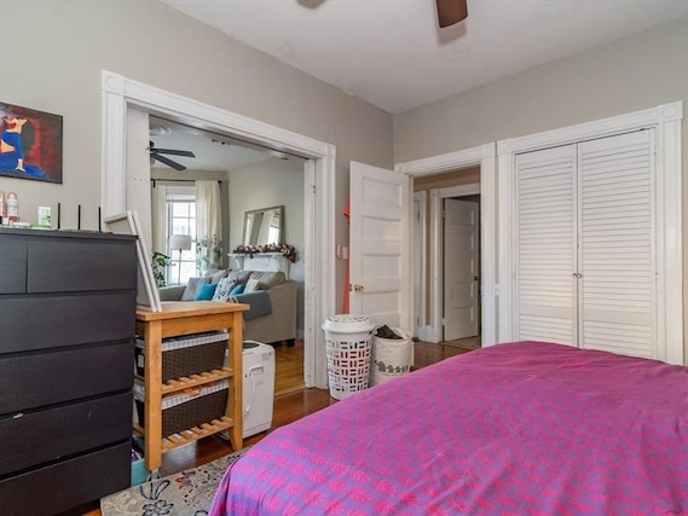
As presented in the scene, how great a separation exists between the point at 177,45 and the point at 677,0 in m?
3.05

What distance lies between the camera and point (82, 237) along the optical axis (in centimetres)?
158

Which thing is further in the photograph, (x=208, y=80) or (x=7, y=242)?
(x=208, y=80)

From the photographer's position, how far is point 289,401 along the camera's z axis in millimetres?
3058

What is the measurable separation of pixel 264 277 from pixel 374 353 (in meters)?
2.24

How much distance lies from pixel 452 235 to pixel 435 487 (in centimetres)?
519

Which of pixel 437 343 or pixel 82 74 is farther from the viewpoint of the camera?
pixel 437 343

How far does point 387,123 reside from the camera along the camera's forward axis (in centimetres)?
405

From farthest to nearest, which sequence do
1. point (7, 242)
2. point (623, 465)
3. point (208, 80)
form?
point (208, 80), point (7, 242), point (623, 465)

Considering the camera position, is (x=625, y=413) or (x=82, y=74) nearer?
(x=625, y=413)

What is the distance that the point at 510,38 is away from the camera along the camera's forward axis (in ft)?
9.03

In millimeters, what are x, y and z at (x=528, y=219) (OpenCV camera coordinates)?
(1520, -319, 3245)

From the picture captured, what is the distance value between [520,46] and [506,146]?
755 millimetres

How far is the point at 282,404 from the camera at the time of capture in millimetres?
3005

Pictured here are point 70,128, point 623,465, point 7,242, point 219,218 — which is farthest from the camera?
point 219,218

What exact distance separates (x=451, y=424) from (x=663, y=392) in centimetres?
80

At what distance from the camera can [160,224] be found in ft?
21.9

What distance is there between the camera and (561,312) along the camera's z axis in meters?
3.07

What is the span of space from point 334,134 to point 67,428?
2837mm

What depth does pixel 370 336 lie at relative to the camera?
10.4 feet

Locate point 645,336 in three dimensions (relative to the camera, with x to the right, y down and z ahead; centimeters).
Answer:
(206, 54, 272)

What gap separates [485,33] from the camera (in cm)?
269

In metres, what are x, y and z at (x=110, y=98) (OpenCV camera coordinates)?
(-1.27, -0.87, 2.10)
